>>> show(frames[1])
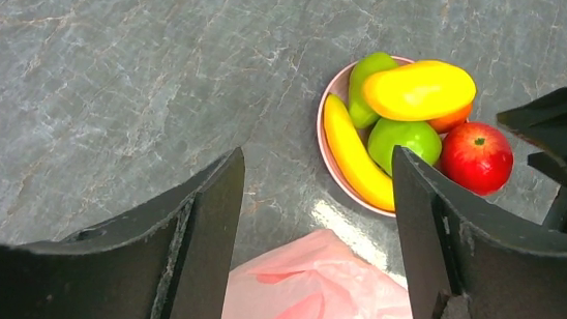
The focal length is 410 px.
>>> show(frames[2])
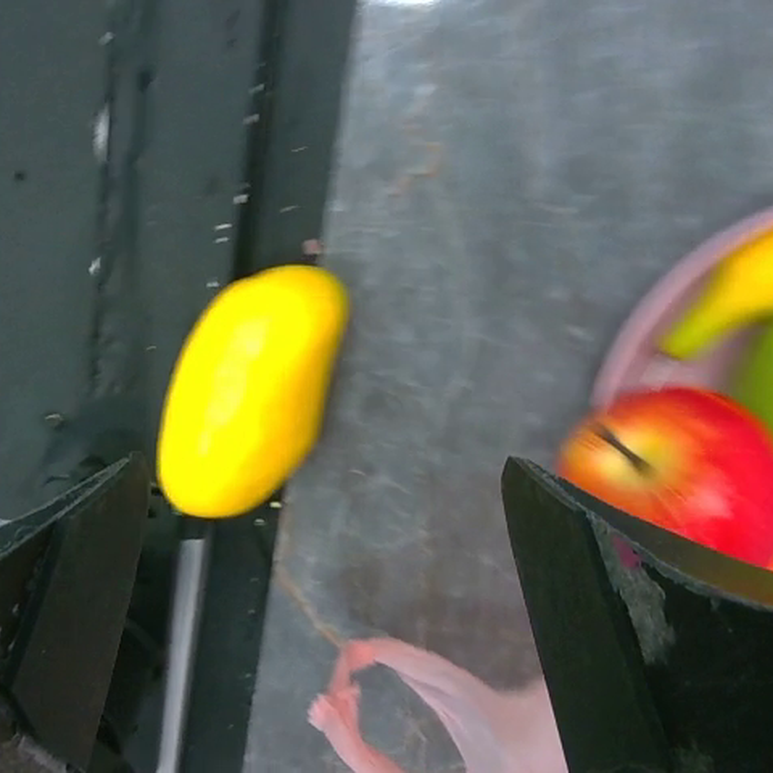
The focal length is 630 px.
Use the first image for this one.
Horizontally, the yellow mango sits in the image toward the right.
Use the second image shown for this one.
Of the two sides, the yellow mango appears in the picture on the left.
